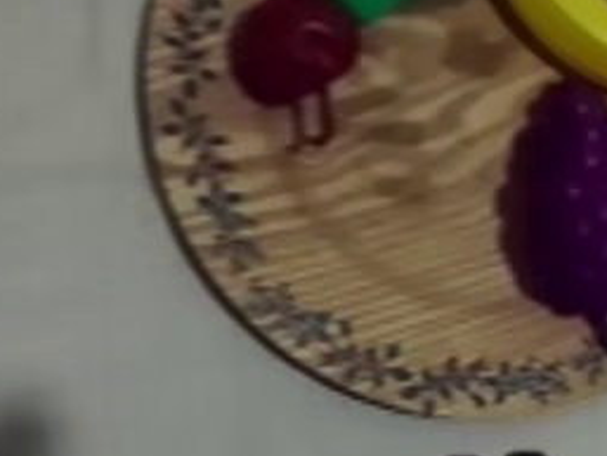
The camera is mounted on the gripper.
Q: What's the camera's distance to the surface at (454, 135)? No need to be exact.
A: It's 0.44 m away.
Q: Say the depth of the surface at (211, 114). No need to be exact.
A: Around 0.42 m.
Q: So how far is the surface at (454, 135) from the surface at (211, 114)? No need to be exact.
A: approx 0.12 m
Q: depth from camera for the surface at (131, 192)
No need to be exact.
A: 0.41 m or so.
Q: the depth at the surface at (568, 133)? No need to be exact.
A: Depth: 0.42 m.
